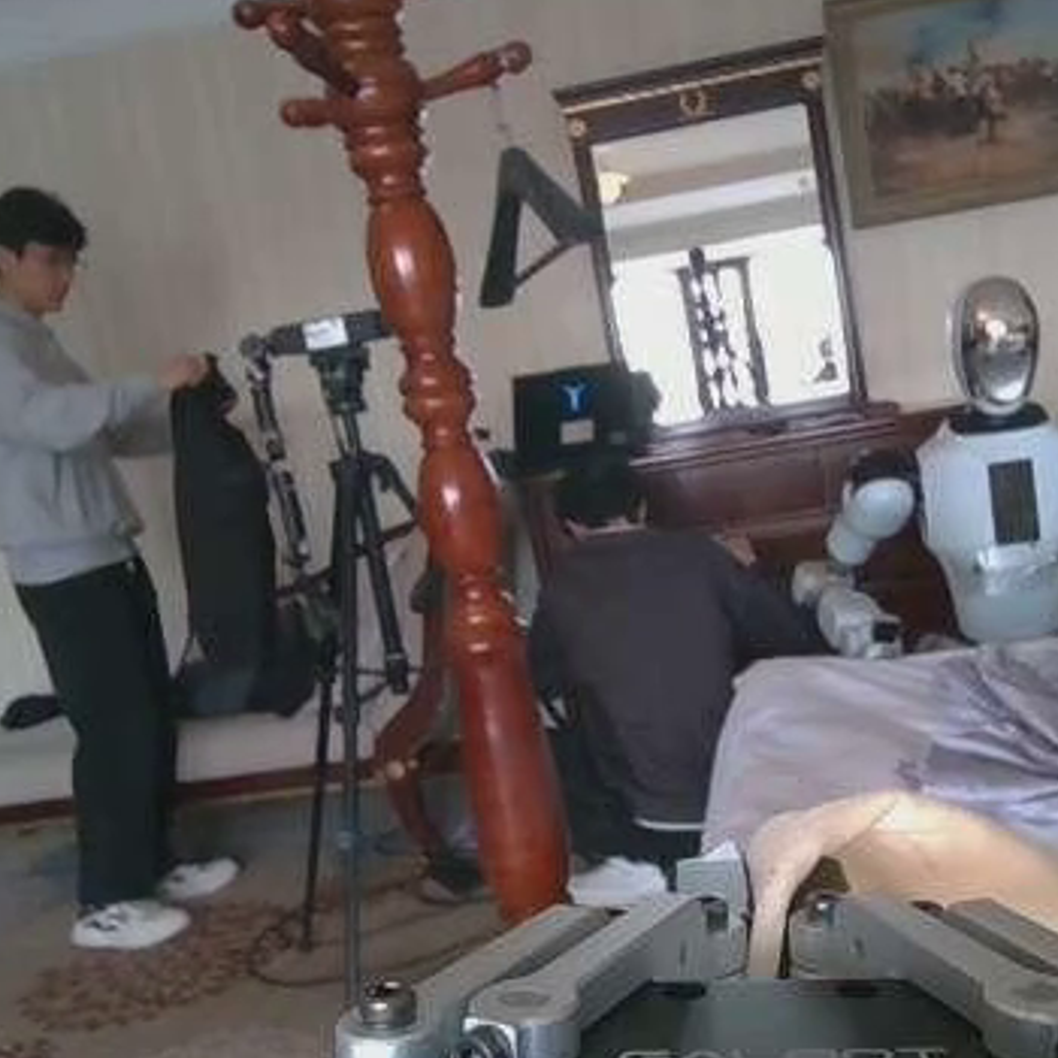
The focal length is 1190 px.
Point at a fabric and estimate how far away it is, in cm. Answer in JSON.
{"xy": [43, 424], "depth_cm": 255.5}
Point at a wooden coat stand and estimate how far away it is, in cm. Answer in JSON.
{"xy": [337, 28], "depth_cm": 107.8}
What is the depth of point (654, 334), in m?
3.40
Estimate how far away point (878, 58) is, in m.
3.24
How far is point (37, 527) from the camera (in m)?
2.64
